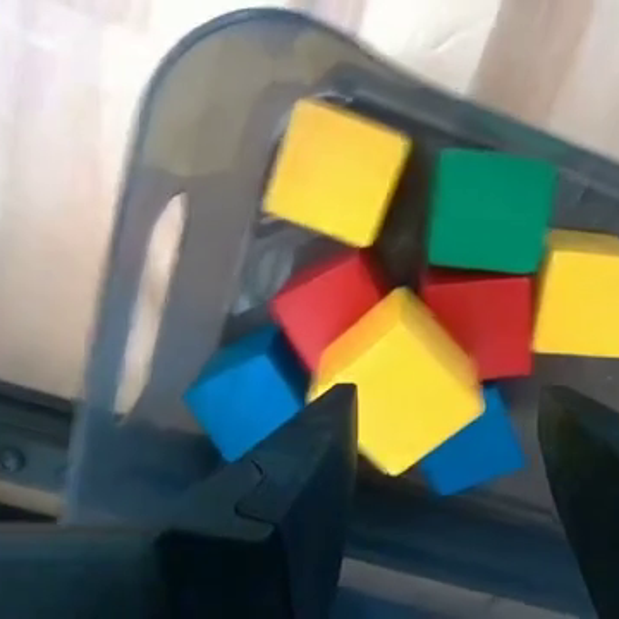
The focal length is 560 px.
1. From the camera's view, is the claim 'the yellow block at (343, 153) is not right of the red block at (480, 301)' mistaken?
No.
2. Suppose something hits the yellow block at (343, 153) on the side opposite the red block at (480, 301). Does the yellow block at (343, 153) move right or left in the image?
Right.
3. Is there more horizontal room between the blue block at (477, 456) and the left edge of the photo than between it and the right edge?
Yes.
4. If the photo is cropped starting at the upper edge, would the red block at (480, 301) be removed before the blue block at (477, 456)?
Yes.
